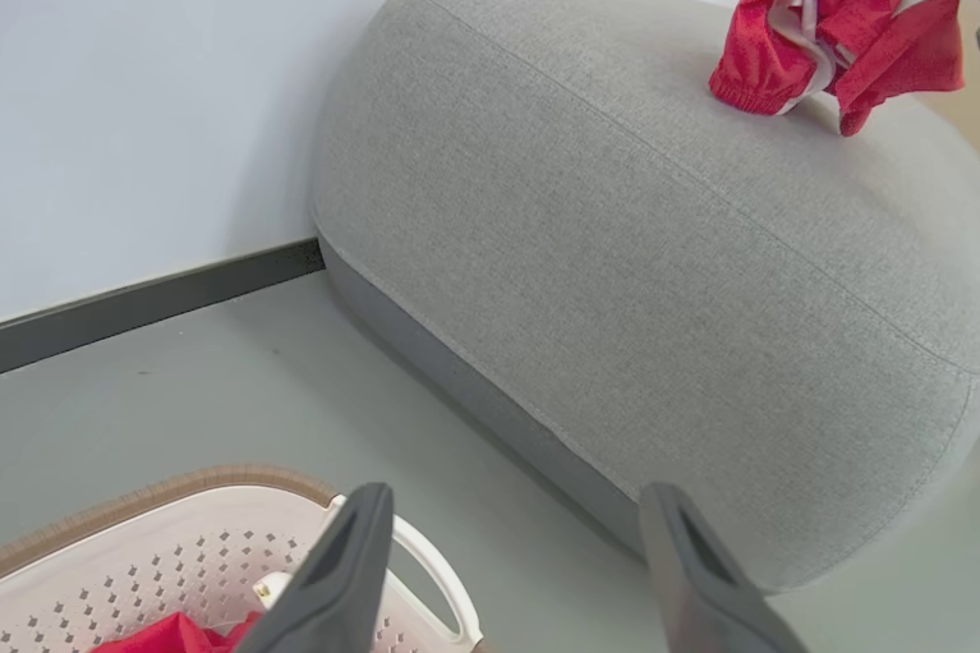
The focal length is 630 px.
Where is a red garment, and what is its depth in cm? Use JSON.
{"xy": [845, 32], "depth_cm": 38.1}
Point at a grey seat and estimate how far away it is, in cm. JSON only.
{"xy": [680, 279], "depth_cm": 40.7}
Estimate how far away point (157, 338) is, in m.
0.57
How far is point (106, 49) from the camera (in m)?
0.39
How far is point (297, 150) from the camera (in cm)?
56.9
